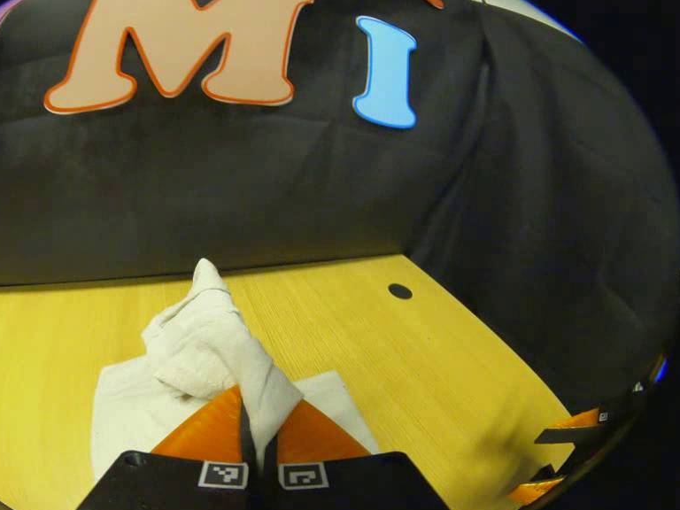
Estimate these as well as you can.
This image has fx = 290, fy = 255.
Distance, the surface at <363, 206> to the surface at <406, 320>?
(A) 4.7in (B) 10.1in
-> B
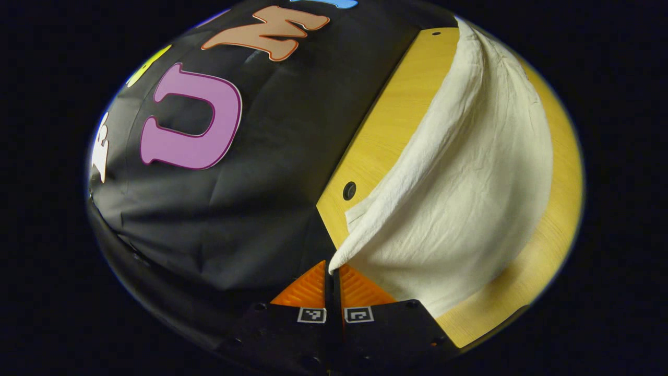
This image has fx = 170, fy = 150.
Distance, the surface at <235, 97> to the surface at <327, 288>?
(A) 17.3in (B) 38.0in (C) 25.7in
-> A
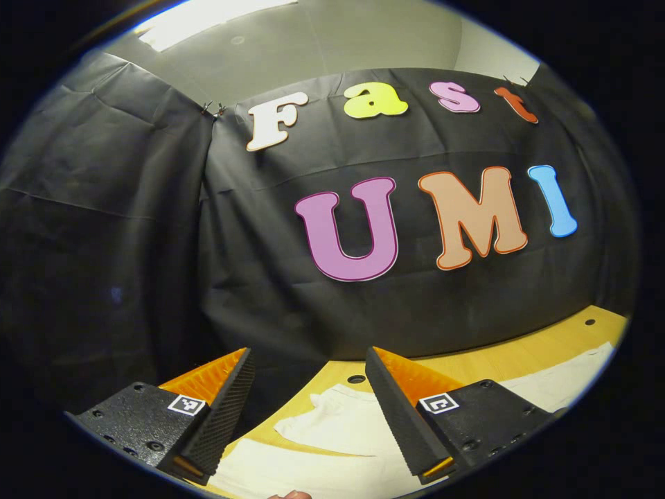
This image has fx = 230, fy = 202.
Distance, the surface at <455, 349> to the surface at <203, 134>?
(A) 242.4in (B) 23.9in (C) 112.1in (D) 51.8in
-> D
